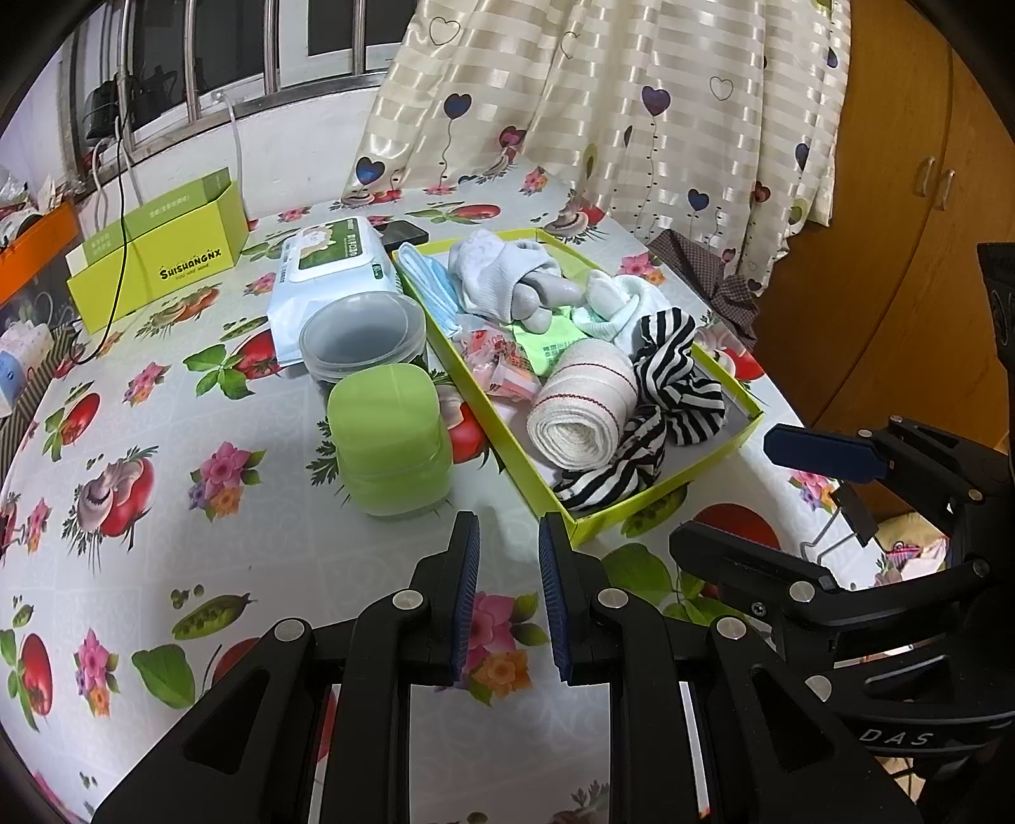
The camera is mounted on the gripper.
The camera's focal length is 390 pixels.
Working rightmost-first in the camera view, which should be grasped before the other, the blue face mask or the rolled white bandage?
the rolled white bandage
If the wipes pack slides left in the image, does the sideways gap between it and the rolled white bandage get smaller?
no
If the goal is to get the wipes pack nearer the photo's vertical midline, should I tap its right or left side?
left
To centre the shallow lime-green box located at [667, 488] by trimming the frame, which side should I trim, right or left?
left
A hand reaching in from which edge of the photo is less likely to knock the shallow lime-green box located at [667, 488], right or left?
left
